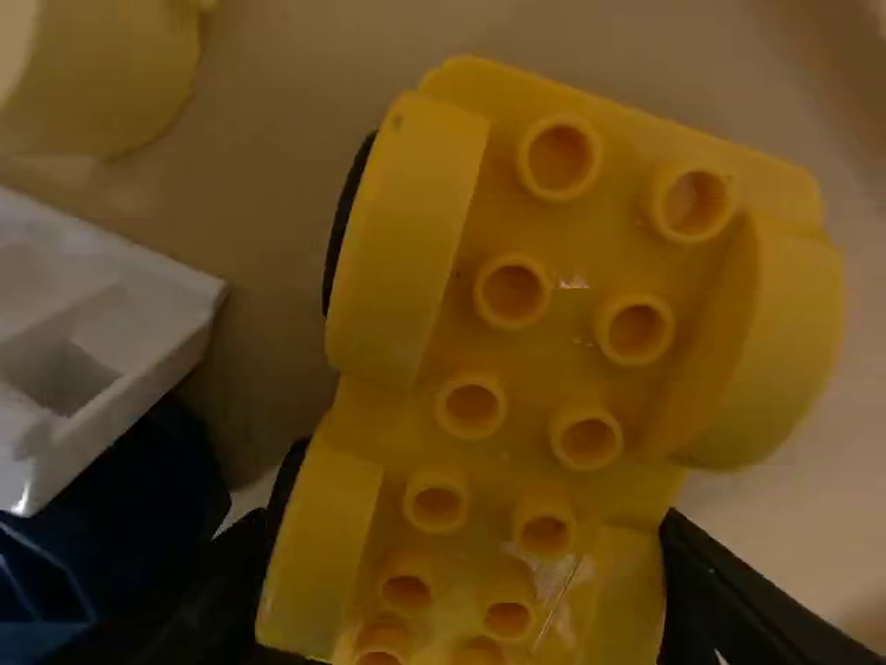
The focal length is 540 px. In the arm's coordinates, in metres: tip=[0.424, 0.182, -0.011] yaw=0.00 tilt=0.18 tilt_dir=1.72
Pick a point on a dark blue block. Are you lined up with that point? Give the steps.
Dark blue block: pixel (119, 520)
Going straight down, the gripper lands at: (457, 534)
Offset right in the image ~ -0.047 m
Offset up in the image ~ 0.015 m
Image right, in the arm's axes = (cos(yaw), sin(yaw)) = (cos(0.00), sin(0.00)) = (1.000, 0.000)
Image up, in the arm's axes = (-sin(yaw), cos(yaw)) = (0.000, 1.000)
Move = offset right * image right + offset up * image up = -0.047 * (1.000, 0.000) + 0.015 * (0.000, 1.000) = (-0.047, 0.015) m
New position = tip + move = (0.424, 0.182) + (-0.047, 0.015) = (0.377, 0.197) m
Length of the move = sqrt((-0.047)**2 + 0.015**2) = 0.049 m
Lined up (within 0.02 m)? 0.049 >= 0.02, so no
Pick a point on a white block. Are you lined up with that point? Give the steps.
White block: pixel (104, 340)
Going straight down, the gripper lands at: (457, 534)
Offset right in the image ~ -0.048 m
Offset up in the image ~ 0.039 m
Image right, in the arm's axes = (cos(yaw), sin(yaw)) = (cos(0.00), sin(0.00)) = (1.000, 0.000)
Image up, in the arm's axes = (-sin(yaw), cos(yaw)) = (0.000, 1.000)
Move = offset right * image right + offset up * image up = -0.048 * (1.000, 0.000) + 0.039 * (0.000, 1.000) = (-0.048, 0.039) m
New position = tip + move = (0.424, 0.182) + (-0.048, 0.039) = (0.376, 0.221) m
Length of the move = sqrt((-0.048)**2 + 0.039**2) = 0.062 m
Lined up (within 0.02 m)? 0.062 >= 0.02, so no
